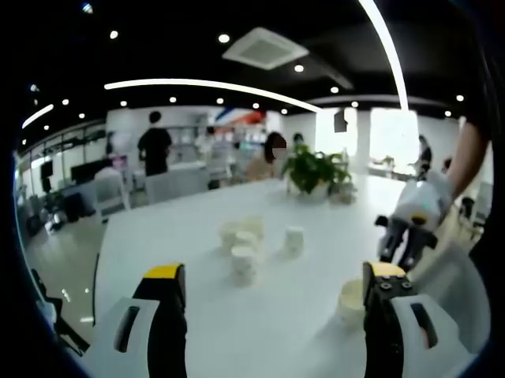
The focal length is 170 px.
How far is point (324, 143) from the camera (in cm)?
592.5
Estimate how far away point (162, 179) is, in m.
0.94
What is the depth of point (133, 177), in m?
2.06
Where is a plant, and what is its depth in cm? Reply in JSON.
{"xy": [311, 169], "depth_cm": 81.2}
